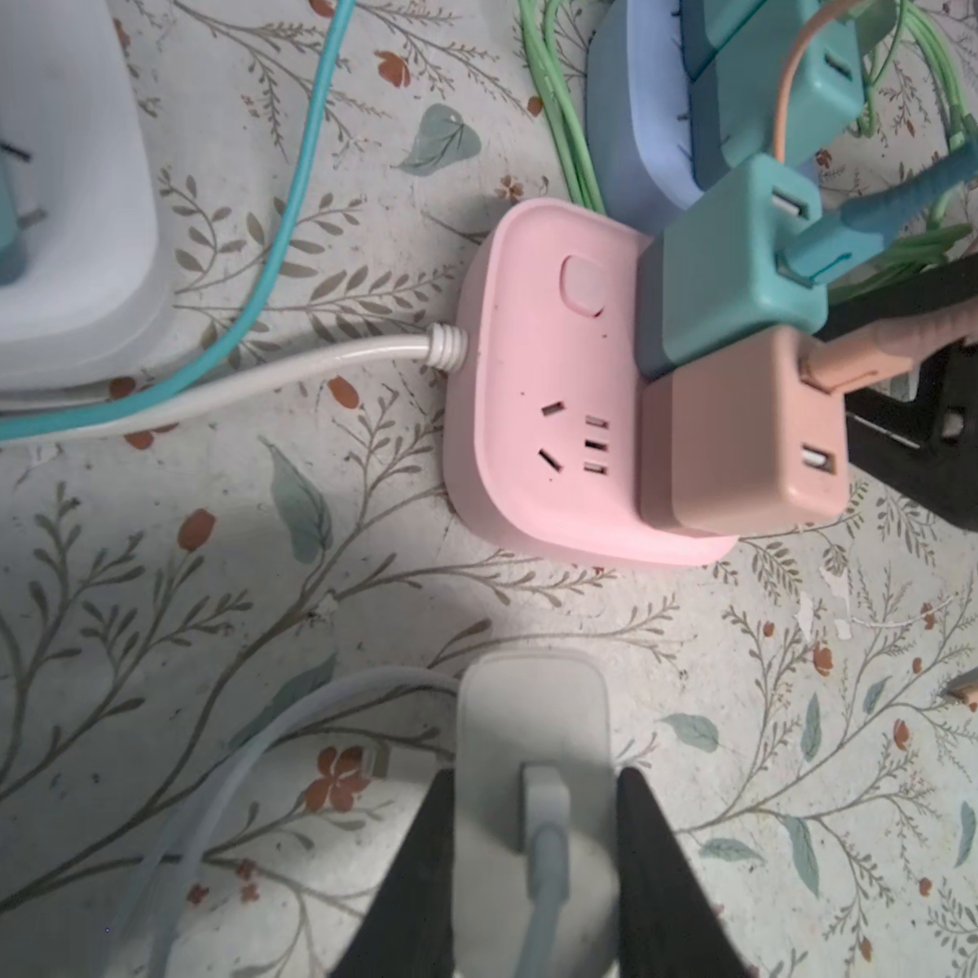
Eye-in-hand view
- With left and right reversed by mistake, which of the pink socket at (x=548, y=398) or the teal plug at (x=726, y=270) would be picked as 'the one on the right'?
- The pink socket.
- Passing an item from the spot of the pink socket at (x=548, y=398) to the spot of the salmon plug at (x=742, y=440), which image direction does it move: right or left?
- Right.
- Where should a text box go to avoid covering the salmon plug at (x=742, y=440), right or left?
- Left.
